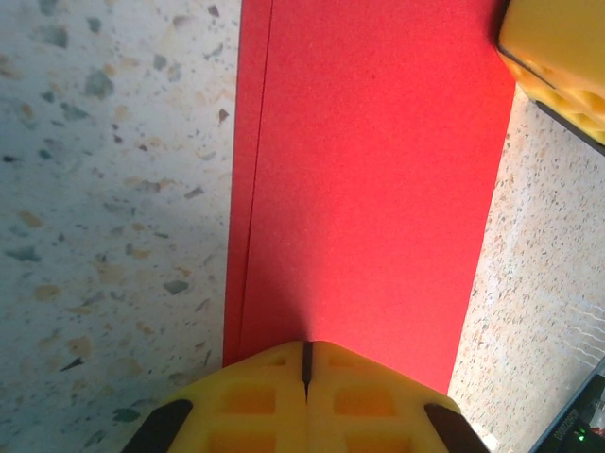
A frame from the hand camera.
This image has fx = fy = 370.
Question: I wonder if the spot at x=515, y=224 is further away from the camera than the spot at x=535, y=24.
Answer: Yes.

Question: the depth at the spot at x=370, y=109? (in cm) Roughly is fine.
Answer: 8

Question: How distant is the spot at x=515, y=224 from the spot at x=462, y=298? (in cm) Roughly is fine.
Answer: 4

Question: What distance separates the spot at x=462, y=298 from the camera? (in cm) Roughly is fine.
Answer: 14

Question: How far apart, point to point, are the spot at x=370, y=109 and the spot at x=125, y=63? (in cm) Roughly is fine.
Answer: 5

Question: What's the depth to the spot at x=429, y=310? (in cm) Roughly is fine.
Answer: 13

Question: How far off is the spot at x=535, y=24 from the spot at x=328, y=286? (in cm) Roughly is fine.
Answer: 8

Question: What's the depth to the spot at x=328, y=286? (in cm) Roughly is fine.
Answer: 9

